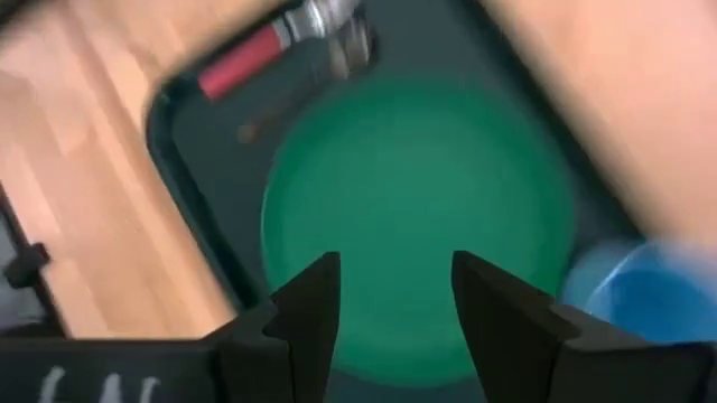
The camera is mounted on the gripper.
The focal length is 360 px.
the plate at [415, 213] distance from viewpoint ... 332 millimetres
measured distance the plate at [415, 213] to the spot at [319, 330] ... 263 millimetres
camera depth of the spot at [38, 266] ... 390 millimetres
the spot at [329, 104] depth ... 351 millimetres
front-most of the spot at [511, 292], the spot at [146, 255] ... The spot at [511, 292]
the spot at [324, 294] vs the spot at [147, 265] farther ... The spot at [147, 265]
